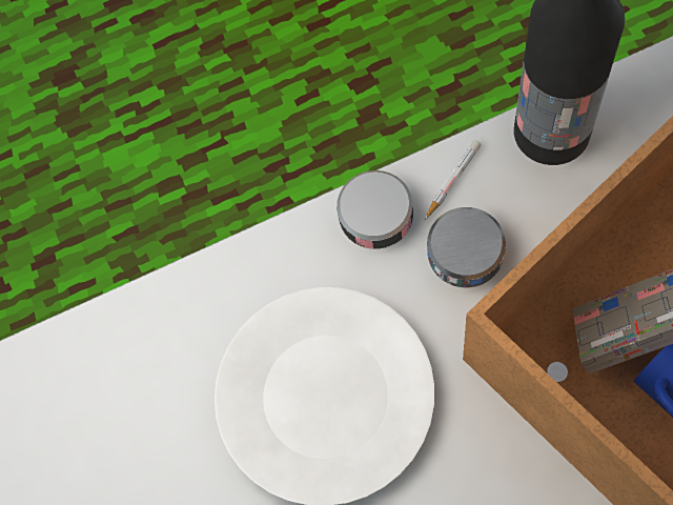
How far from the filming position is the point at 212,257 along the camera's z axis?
115.6 centimetres

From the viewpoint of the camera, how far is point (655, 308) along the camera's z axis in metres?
1.003

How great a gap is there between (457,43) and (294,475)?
1157 millimetres

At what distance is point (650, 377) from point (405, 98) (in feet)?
3.435

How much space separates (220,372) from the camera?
3.562 ft

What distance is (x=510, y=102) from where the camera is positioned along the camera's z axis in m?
1.916

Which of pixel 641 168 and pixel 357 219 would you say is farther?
pixel 357 219

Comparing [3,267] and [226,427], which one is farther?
[3,267]

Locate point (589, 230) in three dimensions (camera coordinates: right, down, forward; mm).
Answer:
(257, -22, 1026)

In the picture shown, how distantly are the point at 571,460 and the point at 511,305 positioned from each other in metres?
0.172

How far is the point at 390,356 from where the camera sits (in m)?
1.086

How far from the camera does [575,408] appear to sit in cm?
88.8

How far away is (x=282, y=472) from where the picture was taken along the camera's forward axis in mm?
1050

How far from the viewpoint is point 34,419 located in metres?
1.110

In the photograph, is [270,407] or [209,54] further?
[209,54]

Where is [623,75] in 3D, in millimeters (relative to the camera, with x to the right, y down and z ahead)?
(337, -208, 1186)

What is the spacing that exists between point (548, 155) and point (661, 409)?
30.2 cm
